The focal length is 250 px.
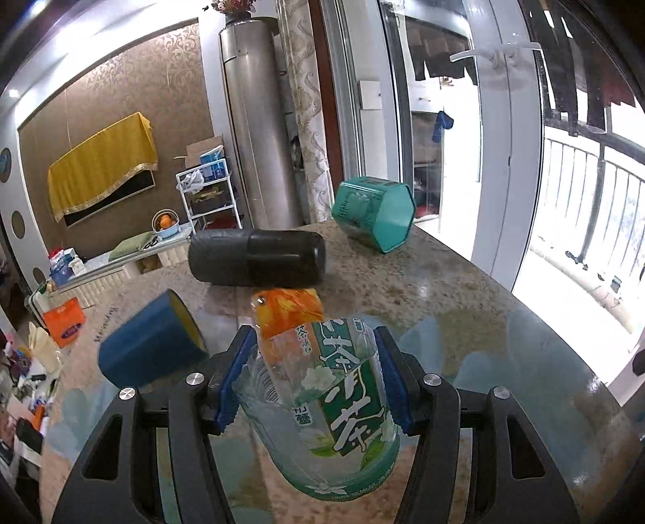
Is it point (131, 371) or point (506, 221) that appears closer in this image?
point (131, 371)

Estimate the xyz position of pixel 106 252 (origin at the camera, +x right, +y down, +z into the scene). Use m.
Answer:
(-1.691, -0.128, 1.440)

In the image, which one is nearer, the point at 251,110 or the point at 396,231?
the point at 396,231

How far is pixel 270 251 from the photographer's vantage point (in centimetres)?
27.9

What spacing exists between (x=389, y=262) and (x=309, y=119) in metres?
1.165

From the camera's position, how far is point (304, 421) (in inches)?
2.81

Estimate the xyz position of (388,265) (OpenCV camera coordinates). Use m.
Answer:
(0.098, -0.005, 0.330)

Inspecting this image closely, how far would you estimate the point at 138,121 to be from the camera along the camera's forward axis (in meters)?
1.165

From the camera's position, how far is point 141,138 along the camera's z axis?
4.081ft

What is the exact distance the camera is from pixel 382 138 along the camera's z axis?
1.399 metres

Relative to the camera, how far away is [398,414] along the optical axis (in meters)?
0.070

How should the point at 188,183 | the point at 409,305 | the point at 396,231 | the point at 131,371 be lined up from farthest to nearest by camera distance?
the point at 188,183, the point at 396,231, the point at 409,305, the point at 131,371

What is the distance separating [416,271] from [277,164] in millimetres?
1308

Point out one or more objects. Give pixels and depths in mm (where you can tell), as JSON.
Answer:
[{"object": "clear green-printed cup", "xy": [322, 407]}, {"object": "stone table", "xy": [463, 290], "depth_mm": 267}, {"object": "blue cup", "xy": [149, 342], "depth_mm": 181}]

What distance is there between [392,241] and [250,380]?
12.27 inches

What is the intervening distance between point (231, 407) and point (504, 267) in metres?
0.718

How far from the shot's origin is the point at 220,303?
303 mm

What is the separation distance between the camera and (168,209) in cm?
151.4
